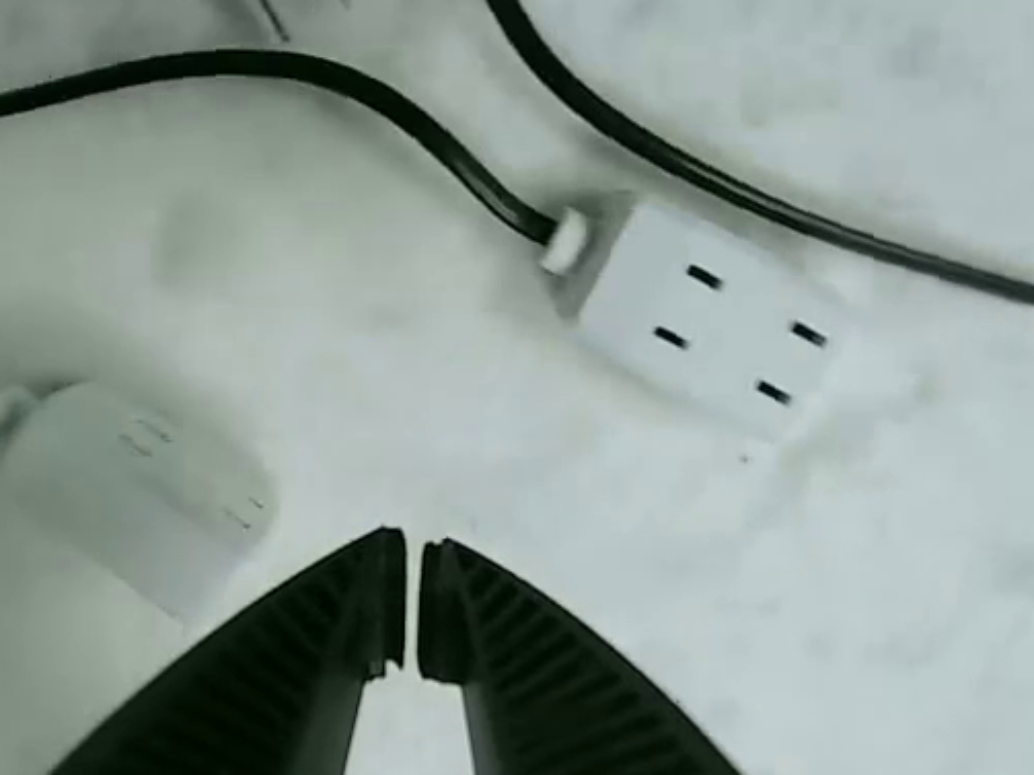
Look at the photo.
<question>How far off is the white outlet socket from whoever took this picture?</question>
<answer>Approximately 16.9 cm</answer>
<question>Could you estimate how far the plain white block is from the camera?</question>
<answer>Approximately 16.9 cm</answer>
<question>What is the length of the plain white block at its widest or tallest, whichever is longer?</question>
<answer>Approximately 4.8 cm</answer>
